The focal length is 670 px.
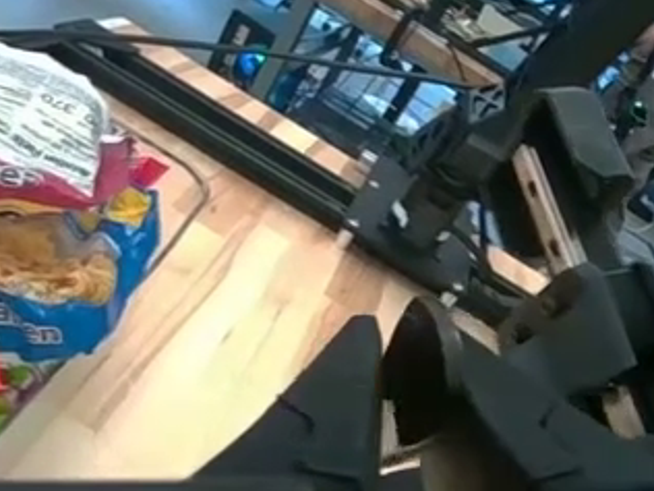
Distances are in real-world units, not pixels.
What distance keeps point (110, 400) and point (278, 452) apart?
0.307 meters

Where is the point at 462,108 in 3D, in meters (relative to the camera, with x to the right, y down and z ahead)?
(0.111, -0.112, 0.544)

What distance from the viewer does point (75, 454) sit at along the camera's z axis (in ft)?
1.020

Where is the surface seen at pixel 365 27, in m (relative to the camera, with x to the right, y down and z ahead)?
(0.102, -0.580, 1.770)

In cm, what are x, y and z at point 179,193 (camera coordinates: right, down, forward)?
(-11.8, -4.2, 53.7)

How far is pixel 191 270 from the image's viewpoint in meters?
0.465

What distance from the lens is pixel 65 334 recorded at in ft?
0.750

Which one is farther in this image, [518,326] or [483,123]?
[483,123]

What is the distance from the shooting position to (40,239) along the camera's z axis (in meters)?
0.245

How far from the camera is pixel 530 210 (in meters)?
0.223

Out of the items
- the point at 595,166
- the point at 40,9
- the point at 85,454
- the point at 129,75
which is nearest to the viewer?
the point at 595,166

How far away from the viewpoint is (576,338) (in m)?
0.167

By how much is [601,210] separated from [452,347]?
0.416 ft

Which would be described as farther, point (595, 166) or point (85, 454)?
point (85, 454)

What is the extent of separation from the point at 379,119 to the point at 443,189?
2.509 meters

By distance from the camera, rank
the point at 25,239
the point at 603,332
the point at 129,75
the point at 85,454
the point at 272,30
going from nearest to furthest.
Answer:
the point at 603,332, the point at 25,239, the point at 85,454, the point at 129,75, the point at 272,30

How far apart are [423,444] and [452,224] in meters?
0.526

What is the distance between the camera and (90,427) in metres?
0.326

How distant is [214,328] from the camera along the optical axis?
1.407 feet

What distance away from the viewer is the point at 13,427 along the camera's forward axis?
0.306 metres

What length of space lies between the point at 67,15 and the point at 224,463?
309.3cm

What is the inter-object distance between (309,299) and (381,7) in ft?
4.702

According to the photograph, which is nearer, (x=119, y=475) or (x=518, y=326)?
(x=518, y=326)
